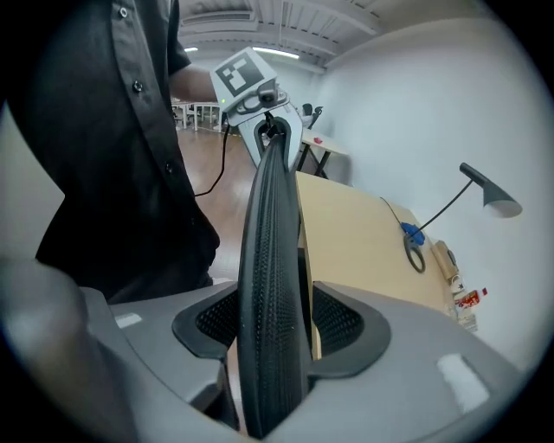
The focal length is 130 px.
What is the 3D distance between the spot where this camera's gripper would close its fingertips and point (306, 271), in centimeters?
23.6

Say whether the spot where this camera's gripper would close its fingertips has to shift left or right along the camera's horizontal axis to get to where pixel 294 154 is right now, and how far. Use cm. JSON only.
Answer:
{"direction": "right", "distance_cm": 3.0}

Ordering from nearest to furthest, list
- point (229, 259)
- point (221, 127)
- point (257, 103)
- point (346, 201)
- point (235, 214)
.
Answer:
point (257, 103) → point (346, 201) → point (229, 259) → point (235, 214) → point (221, 127)

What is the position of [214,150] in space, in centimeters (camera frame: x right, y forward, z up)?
(-126.4, 218.9, 131.1)

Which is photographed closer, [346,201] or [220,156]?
[346,201]

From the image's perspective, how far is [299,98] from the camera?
12.256ft

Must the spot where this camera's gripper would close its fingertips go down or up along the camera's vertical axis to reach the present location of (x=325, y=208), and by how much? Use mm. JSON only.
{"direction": "up", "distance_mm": 92}

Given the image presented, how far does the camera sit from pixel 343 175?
1860 millimetres

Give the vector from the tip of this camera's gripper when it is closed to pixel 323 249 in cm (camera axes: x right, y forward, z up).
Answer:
(12.9, 24.6, -3.6)

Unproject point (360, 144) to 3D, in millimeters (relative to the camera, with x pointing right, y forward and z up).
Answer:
(1092, 1473, 998)

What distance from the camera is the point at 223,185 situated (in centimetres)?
157.0

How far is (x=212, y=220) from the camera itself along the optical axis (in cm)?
120.7

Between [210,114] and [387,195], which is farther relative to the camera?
[210,114]

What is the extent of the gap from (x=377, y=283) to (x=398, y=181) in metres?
1.15

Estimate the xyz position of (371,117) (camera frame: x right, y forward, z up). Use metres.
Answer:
(1.177, 1.216, 1.299)

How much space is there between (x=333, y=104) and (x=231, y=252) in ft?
11.08

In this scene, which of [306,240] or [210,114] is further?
[210,114]

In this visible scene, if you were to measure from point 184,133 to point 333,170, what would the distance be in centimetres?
366.2

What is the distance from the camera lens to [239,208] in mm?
1391

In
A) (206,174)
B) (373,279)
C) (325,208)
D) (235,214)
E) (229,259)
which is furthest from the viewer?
(206,174)

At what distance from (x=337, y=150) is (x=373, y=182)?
1.802ft

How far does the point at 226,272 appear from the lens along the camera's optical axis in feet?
3.11

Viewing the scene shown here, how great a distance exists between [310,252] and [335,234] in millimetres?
125

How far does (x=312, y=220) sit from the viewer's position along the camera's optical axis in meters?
0.42

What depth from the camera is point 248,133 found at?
0.611 feet

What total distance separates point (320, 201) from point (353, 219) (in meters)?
0.15

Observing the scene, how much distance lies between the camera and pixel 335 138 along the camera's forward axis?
2.14 m
